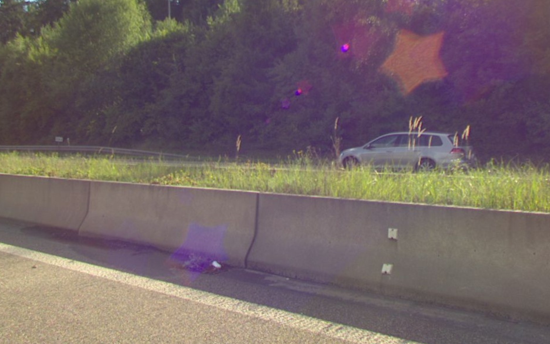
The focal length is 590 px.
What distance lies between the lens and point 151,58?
143ft

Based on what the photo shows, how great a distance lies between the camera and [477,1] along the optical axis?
81.7ft

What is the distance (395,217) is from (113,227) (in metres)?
4.41

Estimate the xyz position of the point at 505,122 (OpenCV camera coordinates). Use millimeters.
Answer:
(9849, -2101, 25729)

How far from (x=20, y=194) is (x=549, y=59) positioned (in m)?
21.3

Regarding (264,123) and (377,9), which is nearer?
(377,9)

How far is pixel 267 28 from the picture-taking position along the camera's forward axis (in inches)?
1421

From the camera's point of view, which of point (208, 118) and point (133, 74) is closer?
point (208, 118)

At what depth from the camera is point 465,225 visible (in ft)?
17.5

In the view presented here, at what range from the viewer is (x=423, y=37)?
28885 millimetres

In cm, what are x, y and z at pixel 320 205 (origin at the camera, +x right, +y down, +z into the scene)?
(48, 34, 635)

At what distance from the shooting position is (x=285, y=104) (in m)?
33.8

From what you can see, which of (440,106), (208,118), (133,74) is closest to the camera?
(440,106)

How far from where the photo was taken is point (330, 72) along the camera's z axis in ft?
105

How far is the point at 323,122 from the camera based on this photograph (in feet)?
104

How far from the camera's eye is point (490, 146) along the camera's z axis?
56.5 ft

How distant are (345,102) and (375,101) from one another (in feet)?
5.40

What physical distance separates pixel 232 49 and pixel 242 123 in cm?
512

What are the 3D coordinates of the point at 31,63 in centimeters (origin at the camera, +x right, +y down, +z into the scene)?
(-2190, -944, 5104)

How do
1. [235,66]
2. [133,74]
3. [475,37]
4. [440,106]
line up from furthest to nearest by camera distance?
[133,74]
[235,66]
[440,106]
[475,37]

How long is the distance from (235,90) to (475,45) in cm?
1472

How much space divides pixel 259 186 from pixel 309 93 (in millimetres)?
26867
